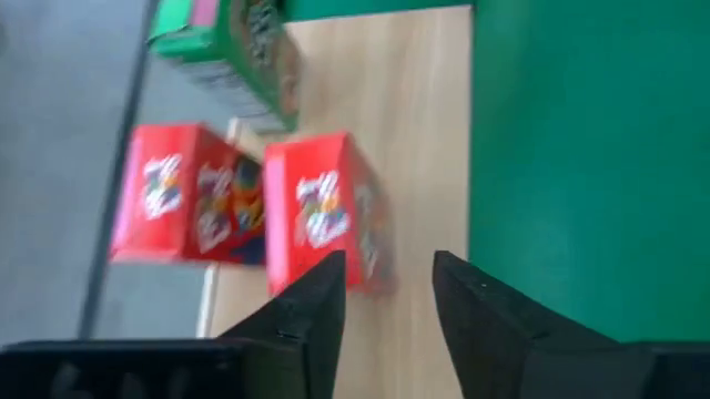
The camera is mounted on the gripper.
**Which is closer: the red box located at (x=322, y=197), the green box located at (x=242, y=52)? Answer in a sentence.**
It's the red box.

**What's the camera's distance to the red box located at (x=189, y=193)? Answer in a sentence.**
It's about 17.6 cm away.

